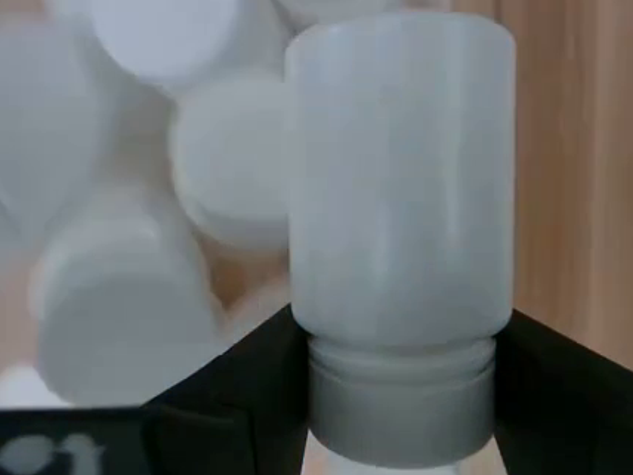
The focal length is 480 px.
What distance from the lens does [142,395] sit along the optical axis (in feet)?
0.379

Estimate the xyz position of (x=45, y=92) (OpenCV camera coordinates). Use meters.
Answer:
(-0.061, -0.033, 0.112)

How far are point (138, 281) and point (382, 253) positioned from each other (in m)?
0.067

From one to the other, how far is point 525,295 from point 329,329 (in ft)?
0.403

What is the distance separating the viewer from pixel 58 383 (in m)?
0.115

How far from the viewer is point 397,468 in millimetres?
75

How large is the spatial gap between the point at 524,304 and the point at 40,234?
15.4 centimetres

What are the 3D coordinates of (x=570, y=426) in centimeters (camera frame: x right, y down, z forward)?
(3.6, 2.7, 6.4)

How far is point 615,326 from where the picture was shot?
0.548ft

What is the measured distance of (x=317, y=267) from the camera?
0.078 m

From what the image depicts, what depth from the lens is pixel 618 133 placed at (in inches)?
6.31

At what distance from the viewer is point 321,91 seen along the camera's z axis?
0.073 metres

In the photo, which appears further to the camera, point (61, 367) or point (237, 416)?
point (61, 367)

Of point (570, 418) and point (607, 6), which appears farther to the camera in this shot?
point (607, 6)

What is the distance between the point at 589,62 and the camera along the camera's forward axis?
0.160 m

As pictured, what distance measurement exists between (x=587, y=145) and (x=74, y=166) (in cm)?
16.1

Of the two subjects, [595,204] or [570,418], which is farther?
[595,204]

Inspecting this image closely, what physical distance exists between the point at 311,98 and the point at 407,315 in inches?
1.44

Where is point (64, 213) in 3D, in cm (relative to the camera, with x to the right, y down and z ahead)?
(-5.9, -0.6, 11.8)

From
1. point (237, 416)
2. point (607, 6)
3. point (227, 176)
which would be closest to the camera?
point (237, 416)

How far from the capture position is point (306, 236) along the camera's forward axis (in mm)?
80

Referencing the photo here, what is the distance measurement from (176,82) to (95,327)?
0.195ft

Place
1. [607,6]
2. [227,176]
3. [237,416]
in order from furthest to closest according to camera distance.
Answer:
[607,6] → [227,176] → [237,416]
